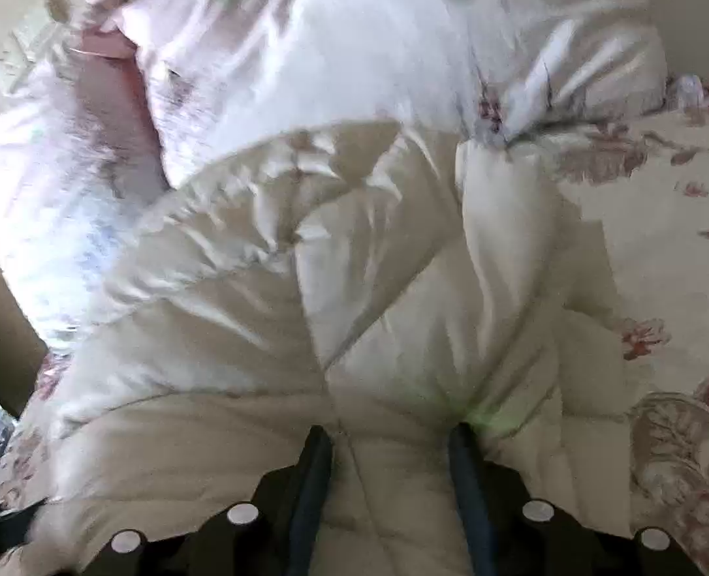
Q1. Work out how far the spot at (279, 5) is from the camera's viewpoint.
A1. It's 0.288 m away.

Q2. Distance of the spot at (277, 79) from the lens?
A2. It's 0.306 m away.

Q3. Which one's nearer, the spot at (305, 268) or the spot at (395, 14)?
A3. The spot at (305, 268) is closer.

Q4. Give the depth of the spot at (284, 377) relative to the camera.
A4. Somewhere near 0.129 m.

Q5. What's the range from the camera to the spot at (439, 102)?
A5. The depth is 0.293 m.

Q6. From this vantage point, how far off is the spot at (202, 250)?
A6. The camera is 0.144 m from the spot at (202, 250).

